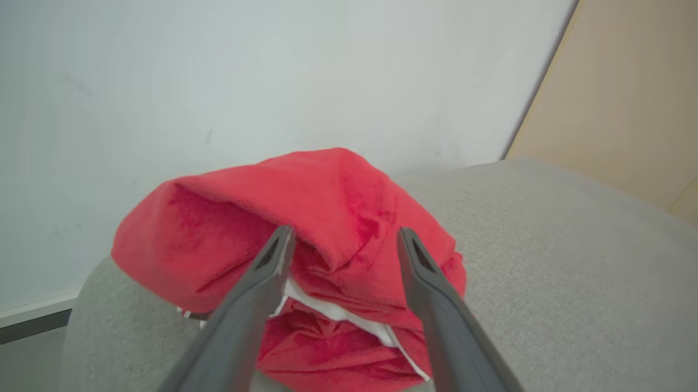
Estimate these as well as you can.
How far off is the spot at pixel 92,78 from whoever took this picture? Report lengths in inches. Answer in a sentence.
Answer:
The distance from the camera to the spot at pixel 92,78 is 13.3 in.
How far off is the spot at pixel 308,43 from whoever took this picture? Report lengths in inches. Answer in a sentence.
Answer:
The distance from the camera to the spot at pixel 308,43 is 18.3 in.
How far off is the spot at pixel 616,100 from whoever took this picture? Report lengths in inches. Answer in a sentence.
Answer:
The distance from the camera to the spot at pixel 616,100 is 26.3 in.
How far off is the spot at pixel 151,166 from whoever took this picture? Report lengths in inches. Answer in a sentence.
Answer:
The distance from the camera to the spot at pixel 151,166 is 17.2 in.
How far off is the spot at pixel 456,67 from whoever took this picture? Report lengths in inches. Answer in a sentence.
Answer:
The distance from the camera to the spot at pixel 456,67 is 26.3 in.
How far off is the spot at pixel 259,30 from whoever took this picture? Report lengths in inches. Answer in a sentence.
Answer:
The distance from the camera to the spot at pixel 259,30 is 16.3 in.
